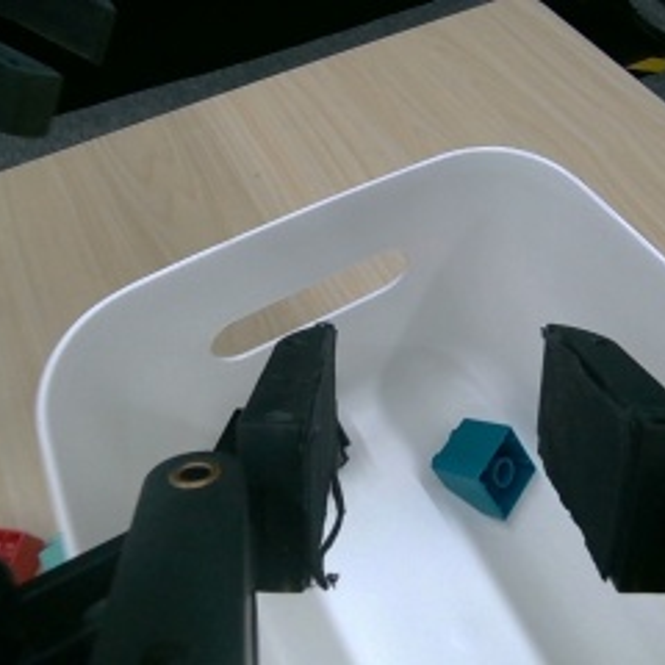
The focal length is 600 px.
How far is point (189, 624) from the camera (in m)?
0.05
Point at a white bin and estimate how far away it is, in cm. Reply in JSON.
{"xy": [475, 588], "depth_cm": 26.9}
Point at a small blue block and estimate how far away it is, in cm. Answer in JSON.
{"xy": [483, 464], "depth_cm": 26.8}
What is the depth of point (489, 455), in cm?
26.9
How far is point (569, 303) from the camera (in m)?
0.23
